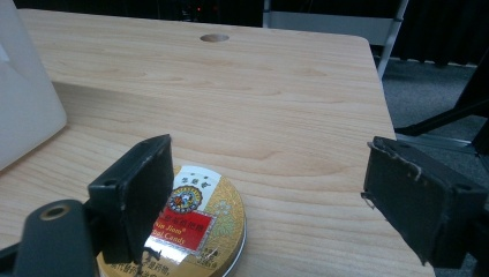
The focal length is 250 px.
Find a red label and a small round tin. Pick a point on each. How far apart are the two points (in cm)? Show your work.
Red label: pixel (179, 227), depth ≈ 11.5 cm
Small round tin: pixel (197, 238), depth ≈ 11.1 cm
Difference in the image plane ≈ 1.0 cm
Depth difference = 11.5 − 11.1 = 0.4 cm
Straight-line distance = √(difference in the image plane² + depth difference²) = √(1.0² + 0.4²) = 1.1 cm
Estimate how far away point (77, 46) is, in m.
0.38
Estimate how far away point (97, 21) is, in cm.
50.2
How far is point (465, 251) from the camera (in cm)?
6.4
